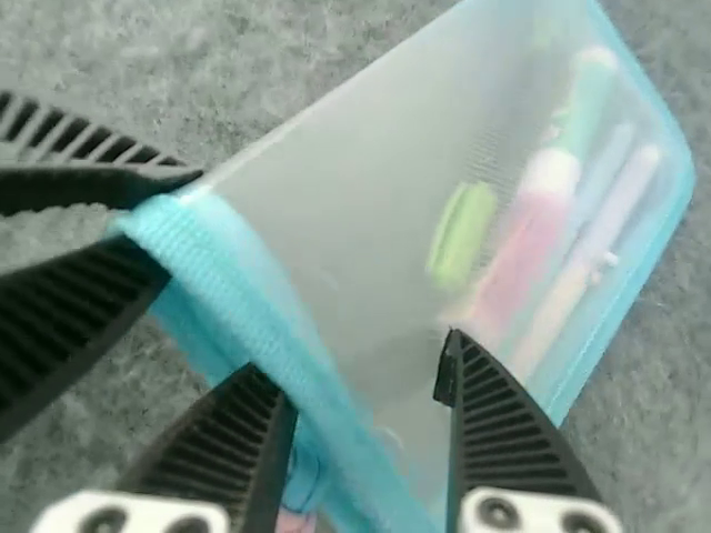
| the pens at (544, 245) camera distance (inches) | 8.0 |
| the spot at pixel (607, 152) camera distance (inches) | 8.6 |
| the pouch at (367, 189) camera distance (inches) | 7.1 |
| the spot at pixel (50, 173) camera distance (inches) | 4.2 |
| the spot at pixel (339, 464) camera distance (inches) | 5.3 |
